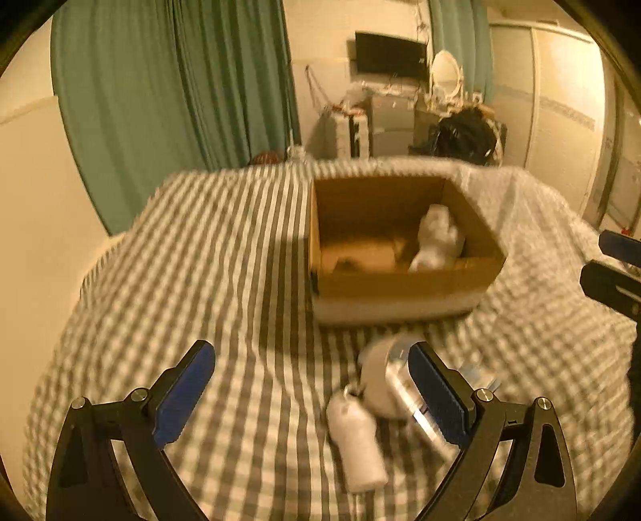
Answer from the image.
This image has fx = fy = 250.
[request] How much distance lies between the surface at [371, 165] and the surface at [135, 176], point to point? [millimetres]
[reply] Roughly 1041 mm.
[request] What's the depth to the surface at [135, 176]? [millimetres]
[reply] Roughly 876 mm.
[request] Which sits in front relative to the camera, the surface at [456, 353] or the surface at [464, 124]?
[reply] The surface at [456, 353].
